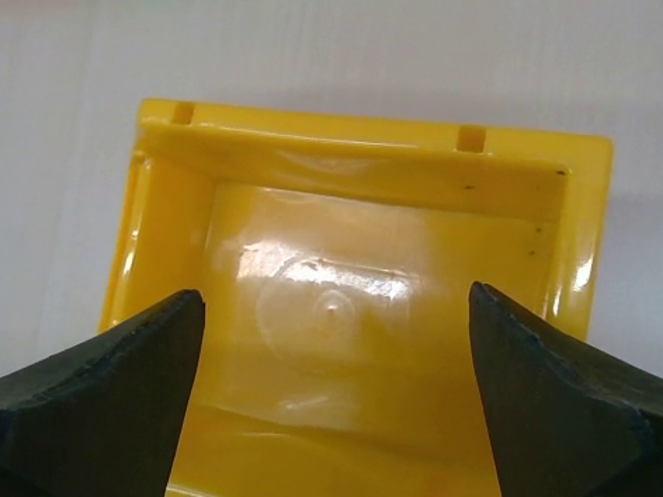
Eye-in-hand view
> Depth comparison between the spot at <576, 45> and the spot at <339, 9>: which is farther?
Farther: the spot at <339, 9>
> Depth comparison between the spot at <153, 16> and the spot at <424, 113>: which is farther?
Farther: the spot at <153, 16>
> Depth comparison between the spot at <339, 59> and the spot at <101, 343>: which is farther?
Farther: the spot at <339, 59>
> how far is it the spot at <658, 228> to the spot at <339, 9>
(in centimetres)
Looks like 16.2cm.
